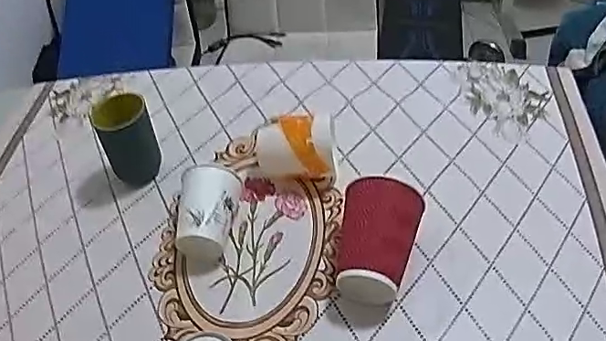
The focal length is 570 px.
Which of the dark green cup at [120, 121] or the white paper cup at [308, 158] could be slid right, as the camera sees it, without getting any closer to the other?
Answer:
the white paper cup
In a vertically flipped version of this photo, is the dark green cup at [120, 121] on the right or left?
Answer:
left
